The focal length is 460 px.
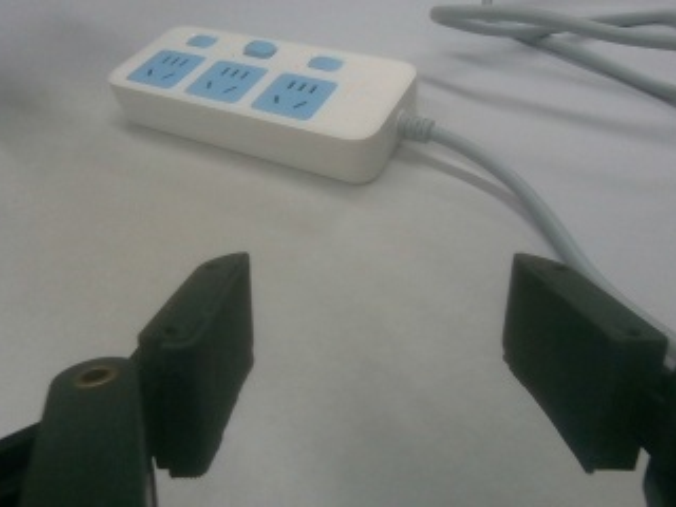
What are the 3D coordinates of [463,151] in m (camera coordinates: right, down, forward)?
(0.062, -0.051, 0.228)

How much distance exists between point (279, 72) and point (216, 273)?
18.9cm

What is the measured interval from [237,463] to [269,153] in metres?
0.149

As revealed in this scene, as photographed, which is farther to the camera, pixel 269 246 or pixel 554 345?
pixel 269 246

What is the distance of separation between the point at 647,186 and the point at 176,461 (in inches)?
9.26

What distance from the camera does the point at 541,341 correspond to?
0.280ft

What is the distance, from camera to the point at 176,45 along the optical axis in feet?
0.905

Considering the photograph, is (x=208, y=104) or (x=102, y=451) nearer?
(x=102, y=451)

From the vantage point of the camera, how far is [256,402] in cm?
16.8

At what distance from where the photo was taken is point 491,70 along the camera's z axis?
0.931 ft

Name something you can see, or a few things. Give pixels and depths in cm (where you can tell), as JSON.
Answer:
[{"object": "cable", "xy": [527, 199]}, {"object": "power strip", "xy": [263, 96], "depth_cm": 23.3}]

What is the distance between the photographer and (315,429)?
6.31 inches

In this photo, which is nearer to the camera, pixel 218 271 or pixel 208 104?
pixel 218 271

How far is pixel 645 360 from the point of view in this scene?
0.066m

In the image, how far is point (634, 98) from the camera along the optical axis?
0.846 feet

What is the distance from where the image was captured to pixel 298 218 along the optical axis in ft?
0.727

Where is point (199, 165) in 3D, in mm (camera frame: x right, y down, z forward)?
(-76, -48, 251)

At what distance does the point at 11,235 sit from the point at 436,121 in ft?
0.758
